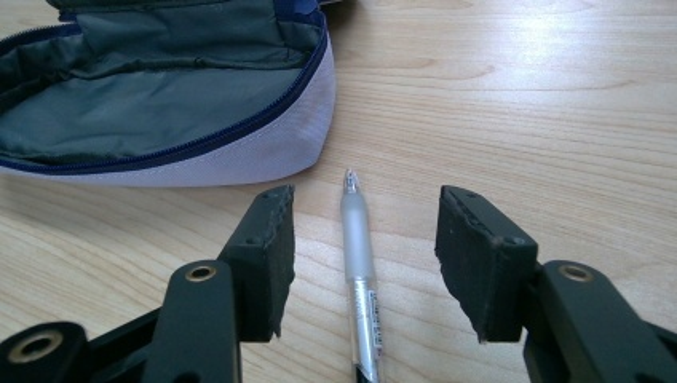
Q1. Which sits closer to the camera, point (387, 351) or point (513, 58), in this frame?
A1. point (387, 351)

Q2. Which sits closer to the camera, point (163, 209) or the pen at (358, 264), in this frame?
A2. pen at (358, 264)

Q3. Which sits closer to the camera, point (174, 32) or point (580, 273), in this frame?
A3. point (580, 273)

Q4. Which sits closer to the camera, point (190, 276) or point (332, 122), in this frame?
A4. point (190, 276)

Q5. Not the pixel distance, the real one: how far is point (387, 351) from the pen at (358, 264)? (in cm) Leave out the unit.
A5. 3.5

